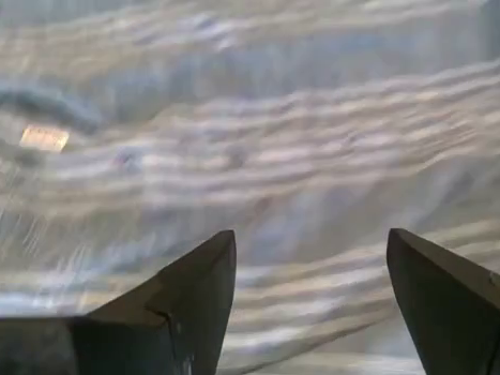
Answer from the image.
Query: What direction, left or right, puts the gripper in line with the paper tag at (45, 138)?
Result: left
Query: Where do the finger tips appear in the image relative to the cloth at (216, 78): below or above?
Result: below
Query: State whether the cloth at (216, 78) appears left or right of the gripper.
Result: left
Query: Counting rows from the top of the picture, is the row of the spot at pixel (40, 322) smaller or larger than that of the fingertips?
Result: larger
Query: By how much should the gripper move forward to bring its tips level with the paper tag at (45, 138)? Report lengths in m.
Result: roughly 0.201 m
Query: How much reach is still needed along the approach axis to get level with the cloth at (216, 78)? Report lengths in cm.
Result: roughly 24.2 cm
